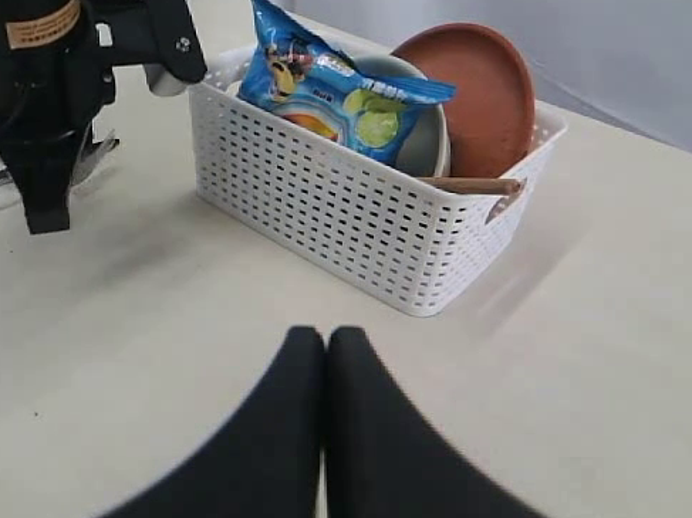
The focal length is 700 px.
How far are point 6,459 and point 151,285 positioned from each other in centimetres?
12.8

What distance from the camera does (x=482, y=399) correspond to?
37.5 centimetres

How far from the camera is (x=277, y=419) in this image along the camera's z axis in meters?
0.087

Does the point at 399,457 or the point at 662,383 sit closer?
the point at 399,457

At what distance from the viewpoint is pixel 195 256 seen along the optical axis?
1.431 ft

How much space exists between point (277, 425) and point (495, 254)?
0.398 m

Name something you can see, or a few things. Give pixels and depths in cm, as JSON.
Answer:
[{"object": "basket", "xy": [350, 209], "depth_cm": 39.8}]

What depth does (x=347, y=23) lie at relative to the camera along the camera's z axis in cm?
106.8

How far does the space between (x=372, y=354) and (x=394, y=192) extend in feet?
0.872

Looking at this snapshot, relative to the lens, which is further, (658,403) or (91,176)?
(91,176)

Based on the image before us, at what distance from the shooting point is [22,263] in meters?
0.410

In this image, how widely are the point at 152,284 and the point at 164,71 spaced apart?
5.00 inches

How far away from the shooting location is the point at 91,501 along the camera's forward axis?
298mm

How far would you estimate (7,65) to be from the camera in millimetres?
309

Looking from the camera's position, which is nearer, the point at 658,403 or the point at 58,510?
the point at 58,510

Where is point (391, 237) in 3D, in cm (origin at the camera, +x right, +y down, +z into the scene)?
(2.5, -1.2, 39.0)

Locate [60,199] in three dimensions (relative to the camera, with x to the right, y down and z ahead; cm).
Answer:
(-15.8, -3.3, 37.9)

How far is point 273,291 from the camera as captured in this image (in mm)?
419
